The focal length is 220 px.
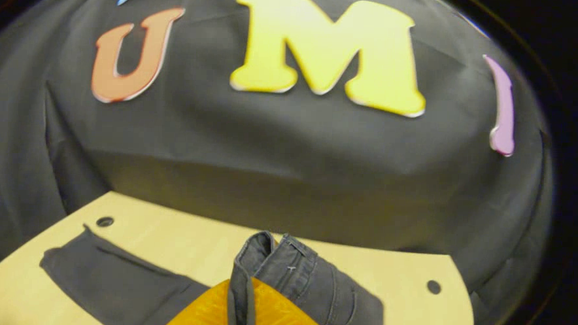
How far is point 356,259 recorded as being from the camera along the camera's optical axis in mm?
426

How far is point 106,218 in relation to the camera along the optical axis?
0.374 meters

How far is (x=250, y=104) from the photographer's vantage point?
1.203 feet

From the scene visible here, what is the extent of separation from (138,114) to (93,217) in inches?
14.04

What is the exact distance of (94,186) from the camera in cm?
45.6

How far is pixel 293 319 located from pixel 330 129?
34.0 centimetres

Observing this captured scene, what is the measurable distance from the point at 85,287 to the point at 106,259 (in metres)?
0.088

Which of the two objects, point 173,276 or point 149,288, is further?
point 173,276

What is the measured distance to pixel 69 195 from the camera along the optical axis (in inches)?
16.13

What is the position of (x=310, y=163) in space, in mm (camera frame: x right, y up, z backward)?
(42, -1, -396)

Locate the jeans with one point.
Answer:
(303, 274)

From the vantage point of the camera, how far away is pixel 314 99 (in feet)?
1.177

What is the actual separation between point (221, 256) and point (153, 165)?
0.974 feet

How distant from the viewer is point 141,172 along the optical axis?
0.438 meters

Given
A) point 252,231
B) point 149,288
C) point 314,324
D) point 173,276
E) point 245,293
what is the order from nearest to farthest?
1. point 314,324
2. point 245,293
3. point 149,288
4. point 173,276
5. point 252,231

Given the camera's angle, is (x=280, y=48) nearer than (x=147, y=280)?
No

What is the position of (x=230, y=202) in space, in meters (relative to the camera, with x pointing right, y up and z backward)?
(-0.133, -0.103, -0.451)

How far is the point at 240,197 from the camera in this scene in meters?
0.443
